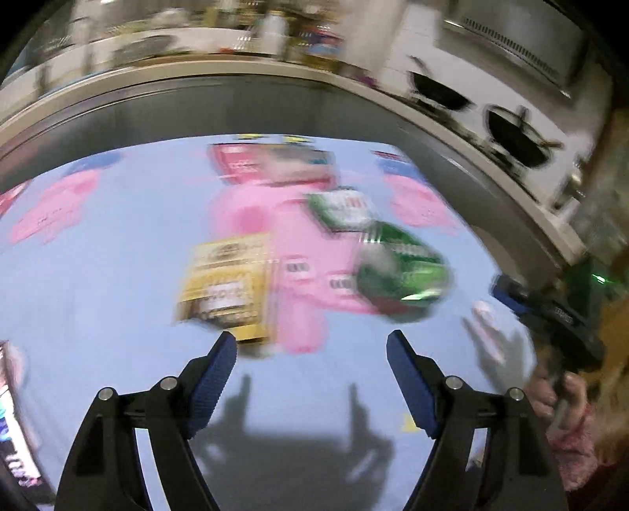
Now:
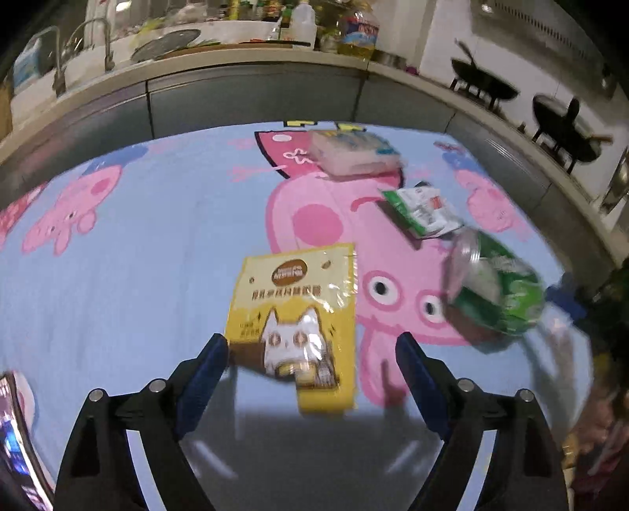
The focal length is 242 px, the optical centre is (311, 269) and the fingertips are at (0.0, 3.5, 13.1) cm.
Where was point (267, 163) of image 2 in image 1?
[217, 171]
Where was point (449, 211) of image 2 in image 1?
[367, 209]
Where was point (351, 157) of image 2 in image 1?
[288, 166]
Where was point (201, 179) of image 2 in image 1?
[164, 184]
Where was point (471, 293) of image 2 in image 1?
[370, 270]
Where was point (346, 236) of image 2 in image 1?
[274, 229]
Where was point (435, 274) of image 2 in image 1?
[345, 257]
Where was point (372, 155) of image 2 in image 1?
[306, 165]
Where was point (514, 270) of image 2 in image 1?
[415, 253]
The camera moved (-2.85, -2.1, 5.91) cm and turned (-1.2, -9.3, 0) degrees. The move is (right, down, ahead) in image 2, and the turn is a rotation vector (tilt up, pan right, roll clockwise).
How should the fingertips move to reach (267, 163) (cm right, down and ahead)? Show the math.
In image 1: (217, 171)
Lens distortion: too large to triangulate
Depth: about 25.0 cm
Right of the camera: about -4.9 cm
Down from the camera: about -12.0 cm
Offset = (right, down, depth) - fingertips = (-4.9, -12.0, 25.0) - (0.0, 3.5, 13.1) = (-4.9, -15.5, 11.9) cm
Would closing now pinch that exact spot? no
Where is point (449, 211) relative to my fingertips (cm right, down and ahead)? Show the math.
In image 1: (367, 209)
Lens distortion: too large to triangulate
Depth: about 21.5 cm
Right of the camera: about 14.3 cm
Down from the camera: about -6.0 cm
Offset = (right, down, depth) - fingertips = (14.3, -6.0, 21.5) - (0.0, 3.5, 13.1) = (14.3, -9.5, 8.4) cm
Would closing now pinch that exact spot? no
